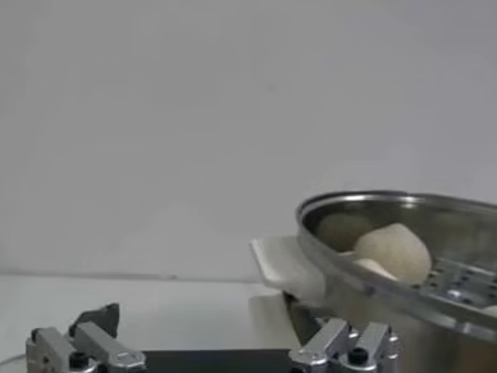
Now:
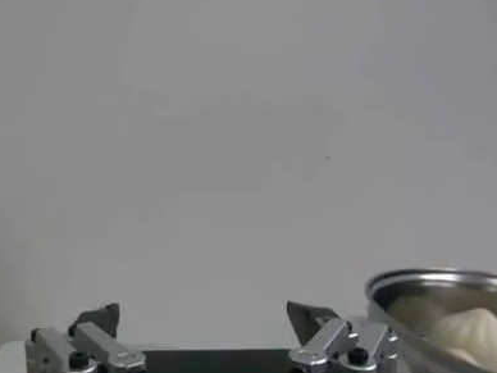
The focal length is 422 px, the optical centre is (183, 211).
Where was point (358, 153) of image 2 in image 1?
[300, 81]
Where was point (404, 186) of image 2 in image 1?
[342, 112]
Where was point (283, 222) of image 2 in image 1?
[230, 150]
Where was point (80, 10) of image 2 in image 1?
out of view
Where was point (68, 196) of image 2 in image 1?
[16, 132]
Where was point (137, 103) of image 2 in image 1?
[79, 32]
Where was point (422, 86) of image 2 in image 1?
[361, 12]
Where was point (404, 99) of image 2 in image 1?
[344, 25]
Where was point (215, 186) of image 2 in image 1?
[163, 117]
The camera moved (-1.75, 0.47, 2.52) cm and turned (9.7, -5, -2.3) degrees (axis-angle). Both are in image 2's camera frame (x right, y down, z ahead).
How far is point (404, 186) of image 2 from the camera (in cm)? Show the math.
Match in image 1: (342, 112)
Lens distortion: small
Corrected for the turn = (342, 112) rotated by (-9.7, 5, 2.3) degrees = (384, 190)
Disparity in x = 384 - 404 = -20 px
Pixels from centre = 384 - 183 = 201 px
Depth = (focal length * move right - pixels from centre * move ahead) / disparity = (422 * (-1.75) - 201 * 2.52) / (-20) = (-738.5 - 506.52) / (-20) = -1245.02 / (-20) = 62.3 cm
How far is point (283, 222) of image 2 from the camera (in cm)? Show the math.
Match in image 1: (230, 150)
Lens distortion: small
Corrected for the turn = (230, 150) rotated by (-9.7, 5, 2.3) degrees = (268, 224)
Disparity in x = 268 - 283 = -15 px
Pixels from centre = 268 - 183 = 85 px
Depth = (focal length * move right - pixels from centre * move ahead) / disparity = (422 * (-1.75) - 85 * 2.52) / (-15) = (-738.5 - 214.2) / (-15) = -952.7 / (-15) = 63.5 cm
